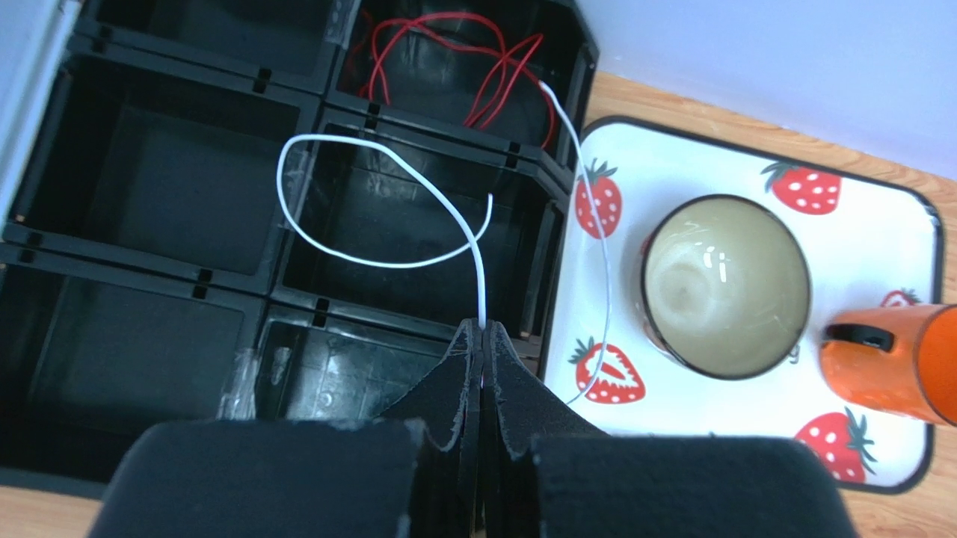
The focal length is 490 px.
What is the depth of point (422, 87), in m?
0.381
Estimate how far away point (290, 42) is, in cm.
36.5
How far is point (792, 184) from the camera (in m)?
0.422
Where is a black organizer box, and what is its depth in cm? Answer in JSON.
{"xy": [374, 215], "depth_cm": 36.4}
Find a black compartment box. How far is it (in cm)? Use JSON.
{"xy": [147, 195], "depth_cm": 33.9}
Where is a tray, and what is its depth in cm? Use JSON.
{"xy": [676, 167], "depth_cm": 40.6}
